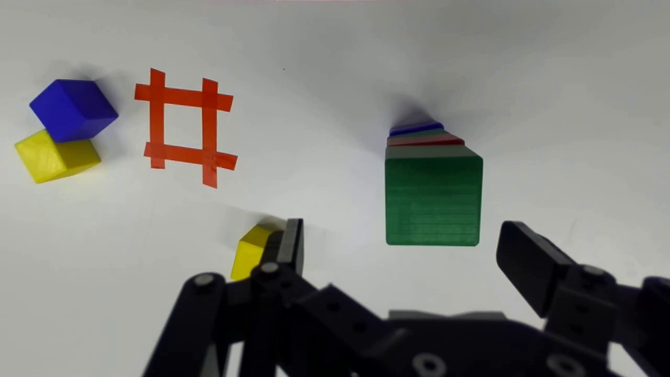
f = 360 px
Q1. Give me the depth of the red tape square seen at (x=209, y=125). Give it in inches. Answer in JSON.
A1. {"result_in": 16.2}

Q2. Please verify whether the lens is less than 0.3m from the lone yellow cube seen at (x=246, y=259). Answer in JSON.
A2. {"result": false}

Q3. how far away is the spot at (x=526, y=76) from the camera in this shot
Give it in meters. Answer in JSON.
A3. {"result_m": 0.350}

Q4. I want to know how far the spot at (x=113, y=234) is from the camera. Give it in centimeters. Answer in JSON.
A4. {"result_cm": 46.7}

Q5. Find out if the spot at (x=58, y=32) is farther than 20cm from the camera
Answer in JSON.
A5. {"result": true}

